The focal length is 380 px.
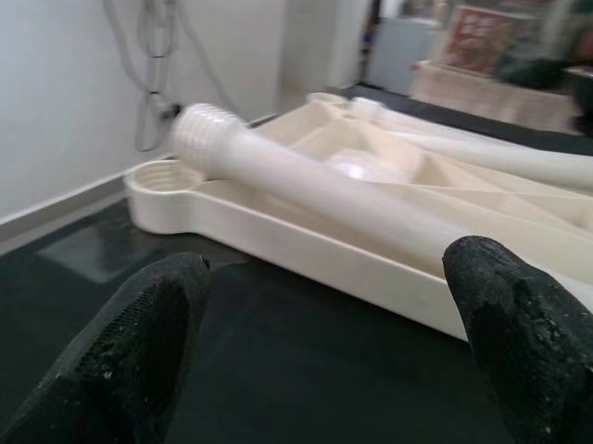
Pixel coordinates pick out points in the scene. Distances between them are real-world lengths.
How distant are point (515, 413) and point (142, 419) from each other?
0.222 ft

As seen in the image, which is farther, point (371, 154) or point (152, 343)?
point (371, 154)

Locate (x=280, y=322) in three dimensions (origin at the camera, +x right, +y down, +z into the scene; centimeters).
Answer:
(-1.0, 5.4, 20.3)

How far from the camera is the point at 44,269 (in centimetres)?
21.3

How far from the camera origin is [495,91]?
118.5cm

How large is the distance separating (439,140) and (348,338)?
27.3 centimetres

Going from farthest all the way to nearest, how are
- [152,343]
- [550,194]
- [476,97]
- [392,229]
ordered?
[476,97]
[550,194]
[392,229]
[152,343]

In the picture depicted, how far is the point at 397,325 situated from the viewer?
212mm

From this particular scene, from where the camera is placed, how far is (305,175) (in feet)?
0.687

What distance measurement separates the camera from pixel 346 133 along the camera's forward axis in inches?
17.02

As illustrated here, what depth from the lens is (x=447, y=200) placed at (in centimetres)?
27.5

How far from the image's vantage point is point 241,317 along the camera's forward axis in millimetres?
202

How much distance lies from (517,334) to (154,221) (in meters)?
0.216

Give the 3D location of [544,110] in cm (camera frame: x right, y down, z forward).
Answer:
(74.5, -34.1, 114.9)

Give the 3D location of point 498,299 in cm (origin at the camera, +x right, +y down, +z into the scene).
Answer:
(3.9, 1.5, 7.4)

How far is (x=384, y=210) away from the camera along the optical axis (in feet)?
0.649

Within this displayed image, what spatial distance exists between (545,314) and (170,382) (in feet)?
0.228

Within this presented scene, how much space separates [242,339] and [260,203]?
80 mm

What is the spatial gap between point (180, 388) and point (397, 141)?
36.1cm

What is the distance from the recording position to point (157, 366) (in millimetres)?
71

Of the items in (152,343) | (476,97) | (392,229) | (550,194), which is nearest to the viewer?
(152,343)

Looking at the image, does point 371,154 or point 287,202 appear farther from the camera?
point 371,154

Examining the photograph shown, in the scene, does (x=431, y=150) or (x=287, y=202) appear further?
(x=431, y=150)
